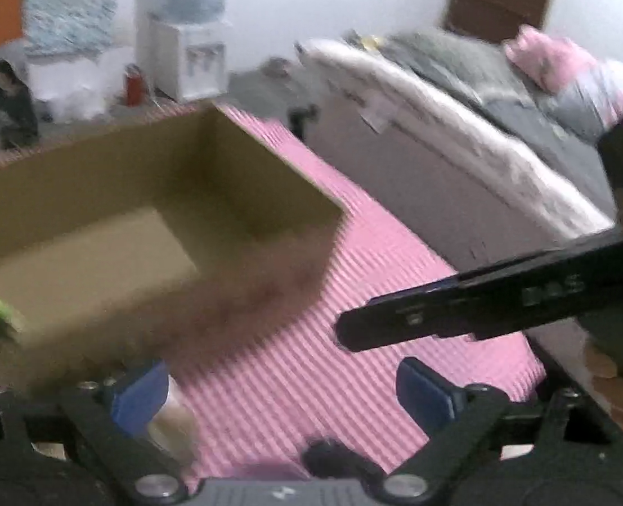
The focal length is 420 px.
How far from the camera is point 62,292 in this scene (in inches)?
13.73

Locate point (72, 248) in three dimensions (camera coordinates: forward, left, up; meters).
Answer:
(0.394, 0.253, 0.007)

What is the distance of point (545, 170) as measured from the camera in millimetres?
597

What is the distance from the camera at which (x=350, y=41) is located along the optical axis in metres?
0.883

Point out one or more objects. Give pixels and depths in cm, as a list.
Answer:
- open cardboard box (255,196): 39.8 cm
- pink-striped desk (307,371): 33.7 cm

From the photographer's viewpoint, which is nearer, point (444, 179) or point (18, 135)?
point (444, 179)

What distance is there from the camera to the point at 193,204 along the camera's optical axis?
472 millimetres

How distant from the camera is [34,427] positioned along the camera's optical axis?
0.071m

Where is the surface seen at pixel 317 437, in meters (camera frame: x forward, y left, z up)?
(0.294, -0.006, -0.139)

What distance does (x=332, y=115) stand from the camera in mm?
886

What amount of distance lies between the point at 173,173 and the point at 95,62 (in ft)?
5.263

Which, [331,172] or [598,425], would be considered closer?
[598,425]

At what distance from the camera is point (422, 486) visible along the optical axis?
0.059 meters

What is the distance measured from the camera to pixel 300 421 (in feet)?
0.993

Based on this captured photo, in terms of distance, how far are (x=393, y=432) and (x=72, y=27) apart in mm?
1918

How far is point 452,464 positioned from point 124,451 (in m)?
0.060

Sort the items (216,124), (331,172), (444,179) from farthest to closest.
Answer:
(444,179) > (331,172) > (216,124)

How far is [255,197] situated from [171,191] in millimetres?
130
